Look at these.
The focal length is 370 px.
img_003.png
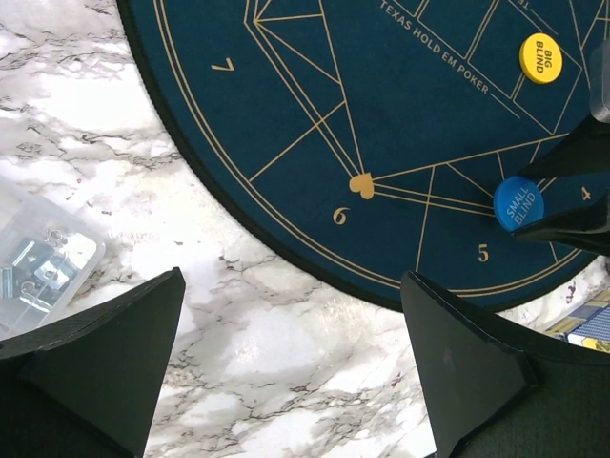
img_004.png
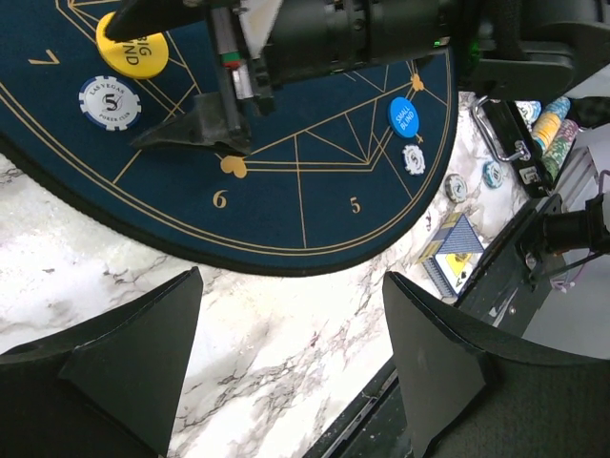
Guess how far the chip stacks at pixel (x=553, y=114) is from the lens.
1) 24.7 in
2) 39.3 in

1)

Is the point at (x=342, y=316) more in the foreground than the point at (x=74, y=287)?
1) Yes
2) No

2)

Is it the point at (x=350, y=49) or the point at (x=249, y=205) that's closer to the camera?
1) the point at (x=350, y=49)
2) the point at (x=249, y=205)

1)

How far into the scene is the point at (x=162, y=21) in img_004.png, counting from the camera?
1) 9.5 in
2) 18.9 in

1)

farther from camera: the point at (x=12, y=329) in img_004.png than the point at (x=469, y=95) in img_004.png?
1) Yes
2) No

2)

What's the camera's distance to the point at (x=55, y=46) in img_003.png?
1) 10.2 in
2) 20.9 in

1)

